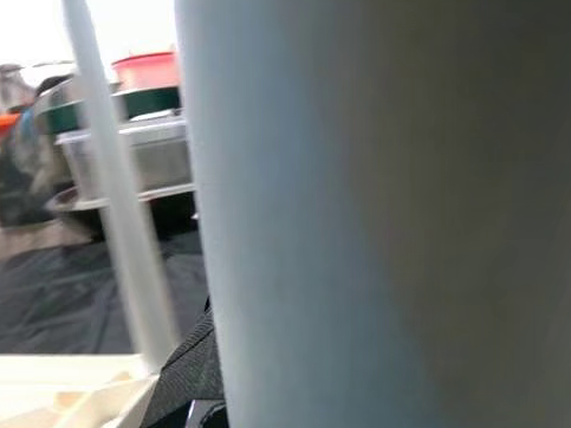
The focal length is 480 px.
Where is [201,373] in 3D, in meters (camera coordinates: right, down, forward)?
(-0.013, 0.024, 0.074)

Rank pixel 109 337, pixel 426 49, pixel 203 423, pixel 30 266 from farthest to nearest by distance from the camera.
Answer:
pixel 30 266, pixel 109 337, pixel 203 423, pixel 426 49

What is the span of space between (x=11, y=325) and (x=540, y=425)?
73.5 centimetres

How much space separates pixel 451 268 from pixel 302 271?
16 mm

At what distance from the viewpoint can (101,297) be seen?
71.4cm

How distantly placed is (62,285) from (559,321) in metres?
0.84

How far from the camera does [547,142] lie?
0.145ft

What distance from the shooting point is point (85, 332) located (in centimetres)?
60.8

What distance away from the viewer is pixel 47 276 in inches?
32.90

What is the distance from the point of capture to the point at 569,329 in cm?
5.2

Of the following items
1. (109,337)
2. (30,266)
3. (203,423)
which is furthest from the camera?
(30,266)

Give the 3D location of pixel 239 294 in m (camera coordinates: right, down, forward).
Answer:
(-0.006, 0.010, 0.060)

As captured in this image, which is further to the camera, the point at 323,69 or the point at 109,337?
the point at 109,337

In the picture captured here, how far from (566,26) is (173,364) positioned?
0.07 m

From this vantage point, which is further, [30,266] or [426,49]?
[30,266]

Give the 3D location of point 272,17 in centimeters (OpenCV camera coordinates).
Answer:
(-0.1, -1.9, 4.7)

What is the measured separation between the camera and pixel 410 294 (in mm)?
50

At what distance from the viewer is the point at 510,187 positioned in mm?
45

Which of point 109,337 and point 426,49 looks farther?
point 109,337

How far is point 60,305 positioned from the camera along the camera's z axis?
0.71m

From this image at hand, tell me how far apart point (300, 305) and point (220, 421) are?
26 mm

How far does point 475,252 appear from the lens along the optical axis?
0.156ft
